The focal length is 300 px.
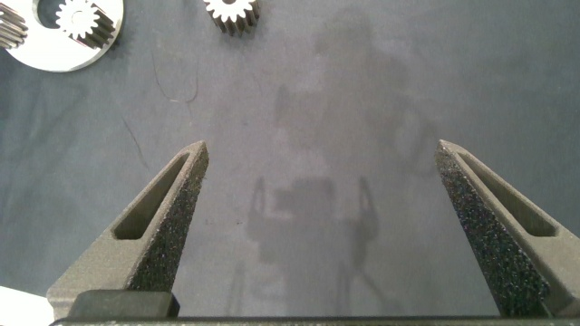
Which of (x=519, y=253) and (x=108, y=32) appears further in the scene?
(x=108, y=32)

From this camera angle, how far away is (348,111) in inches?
12.13

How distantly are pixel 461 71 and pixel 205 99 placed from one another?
0.892ft

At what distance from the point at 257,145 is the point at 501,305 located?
0.253 metres

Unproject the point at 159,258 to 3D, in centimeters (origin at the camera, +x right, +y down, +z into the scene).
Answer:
(-3.7, 2.6, 8.0)

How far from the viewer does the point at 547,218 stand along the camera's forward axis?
8.0 centimetres

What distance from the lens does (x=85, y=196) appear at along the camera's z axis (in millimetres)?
310

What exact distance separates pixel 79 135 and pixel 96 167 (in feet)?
0.128

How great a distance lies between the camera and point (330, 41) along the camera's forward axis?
0.311 metres

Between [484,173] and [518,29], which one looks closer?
[484,173]

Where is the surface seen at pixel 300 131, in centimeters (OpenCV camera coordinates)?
(0.6, -3.3, 30.9)

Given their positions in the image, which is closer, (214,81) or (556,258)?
(556,258)

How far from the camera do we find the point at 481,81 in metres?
0.307

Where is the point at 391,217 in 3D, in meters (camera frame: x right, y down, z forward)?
(0.101, 0.056, 0.304)

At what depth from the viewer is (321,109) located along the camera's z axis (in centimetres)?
30.9

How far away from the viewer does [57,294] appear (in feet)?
0.206

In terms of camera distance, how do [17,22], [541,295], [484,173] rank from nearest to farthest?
[541,295] < [484,173] < [17,22]

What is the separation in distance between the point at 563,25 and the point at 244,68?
13.27 inches

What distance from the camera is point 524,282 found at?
0.242 ft

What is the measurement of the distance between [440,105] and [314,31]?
0.507 ft

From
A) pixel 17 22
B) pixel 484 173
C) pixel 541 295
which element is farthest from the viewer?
pixel 17 22

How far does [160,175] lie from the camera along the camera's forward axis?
4.08 inches

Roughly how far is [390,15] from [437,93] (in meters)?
0.097
